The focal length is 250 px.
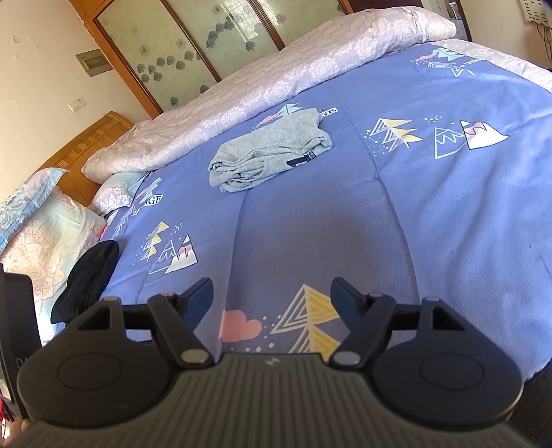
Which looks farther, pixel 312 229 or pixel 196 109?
pixel 196 109

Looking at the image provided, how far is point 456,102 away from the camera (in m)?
0.362

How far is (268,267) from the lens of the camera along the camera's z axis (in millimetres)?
329

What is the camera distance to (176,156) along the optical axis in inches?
38.94

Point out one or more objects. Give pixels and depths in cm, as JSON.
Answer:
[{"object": "wooden headboard", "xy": [86, 144], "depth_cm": 123.6}]

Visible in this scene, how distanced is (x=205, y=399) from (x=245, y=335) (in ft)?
0.799

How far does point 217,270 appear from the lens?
1.245ft

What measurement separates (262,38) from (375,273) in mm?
2092

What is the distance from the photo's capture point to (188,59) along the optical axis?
5.783 feet

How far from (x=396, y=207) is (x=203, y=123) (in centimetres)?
84.2

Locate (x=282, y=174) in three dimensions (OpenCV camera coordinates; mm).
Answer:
(23, -90, 485)

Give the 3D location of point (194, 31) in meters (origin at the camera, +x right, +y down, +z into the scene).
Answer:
(-0.617, -1.544, 1.596)

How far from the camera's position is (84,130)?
1.310 meters

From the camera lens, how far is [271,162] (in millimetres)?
482

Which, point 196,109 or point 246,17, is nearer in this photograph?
point 196,109

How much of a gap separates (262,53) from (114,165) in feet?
4.839

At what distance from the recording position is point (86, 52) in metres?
1.358

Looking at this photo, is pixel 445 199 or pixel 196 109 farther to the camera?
pixel 196 109
